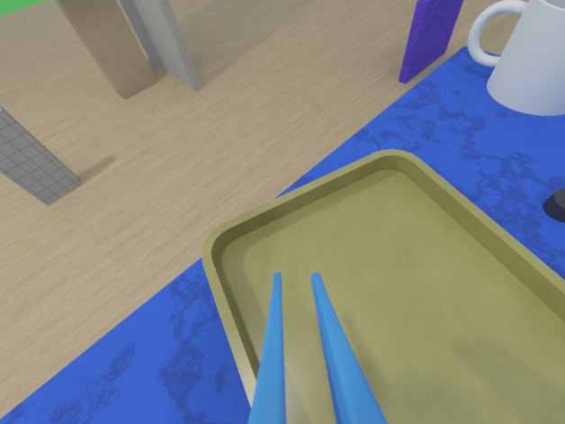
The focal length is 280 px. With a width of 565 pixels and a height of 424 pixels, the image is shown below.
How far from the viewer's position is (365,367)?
0.544 feet

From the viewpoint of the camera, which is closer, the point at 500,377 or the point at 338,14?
the point at 500,377

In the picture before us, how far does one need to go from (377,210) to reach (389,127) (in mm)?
109

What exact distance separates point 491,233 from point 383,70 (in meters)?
1.512

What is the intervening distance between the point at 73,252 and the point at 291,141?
96.0 cm

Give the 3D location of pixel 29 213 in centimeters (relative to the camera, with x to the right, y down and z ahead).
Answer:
(-107.7, 0.8, 116.5)

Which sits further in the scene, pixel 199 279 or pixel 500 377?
pixel 199 279

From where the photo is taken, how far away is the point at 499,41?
1459 mm

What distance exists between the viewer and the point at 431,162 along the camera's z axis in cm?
25.2

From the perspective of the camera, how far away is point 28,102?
5.656ft

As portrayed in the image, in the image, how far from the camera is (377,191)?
238 millimetres

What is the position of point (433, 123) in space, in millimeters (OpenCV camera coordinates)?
(153, -89, 280)

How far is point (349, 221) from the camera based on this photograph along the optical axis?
0.225 meters

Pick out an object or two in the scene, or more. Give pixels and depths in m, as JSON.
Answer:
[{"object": "tray", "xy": [397, 300], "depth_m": 0.186}, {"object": "mug", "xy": [529, 56], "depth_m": 0.245}, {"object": "cap", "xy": [558, 205], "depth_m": 0.200}]

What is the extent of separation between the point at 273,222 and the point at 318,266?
54 mm

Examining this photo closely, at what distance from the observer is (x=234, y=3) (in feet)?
7.354

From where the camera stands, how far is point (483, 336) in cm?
16.8
